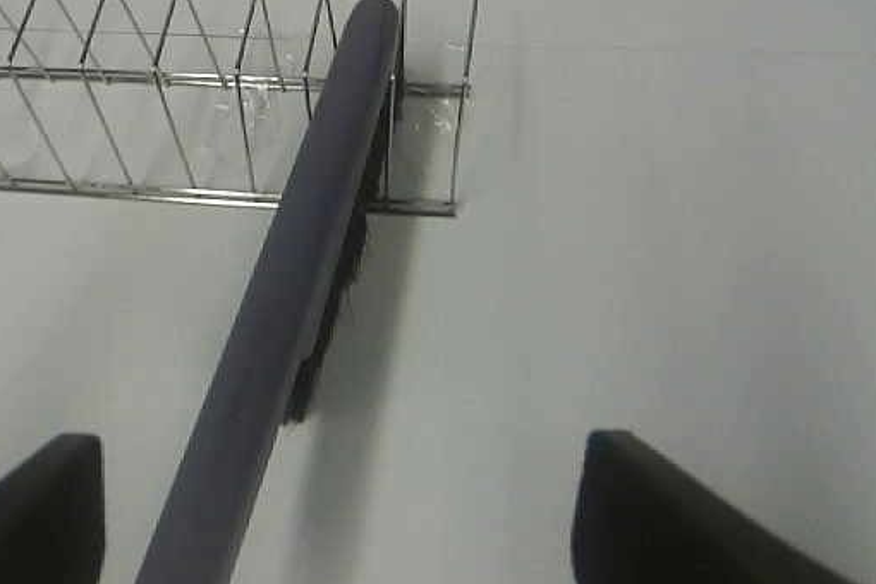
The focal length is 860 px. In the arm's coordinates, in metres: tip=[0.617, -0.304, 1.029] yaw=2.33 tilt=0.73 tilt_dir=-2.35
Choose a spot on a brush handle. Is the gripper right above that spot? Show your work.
Brush handle: at (188, 565)
Spot straight below the gripper: (339, 565)
Offset right in the image ≈ -0.050 m
Offset up in the image ≈ -0.005 m
Image right, in the arm's axes = (cos(yaw), sin(yaw)) = (cos(2.33), sin(2.33)) = (-0.688, 0.725)
Image up, in the arm's axes = (-sin(yaw), cos(yaw)) = (-0.725, -0.688)
Move = offset right · image right + offset up · image up = -0.050 · (-0.688, 0.725) + (-0.005) · (-0.725, -0.688) = (0.038, -0.033) m
Target = tip + move = (0.617, -0.304) + (0.038, -0.033) = (0.655, -0.337) m
Distance to move = √(0.038² + (-0.033)²) = 0.050 m
Lined up (within 0.02 m)? 0.050 ≥ 0.02, so no
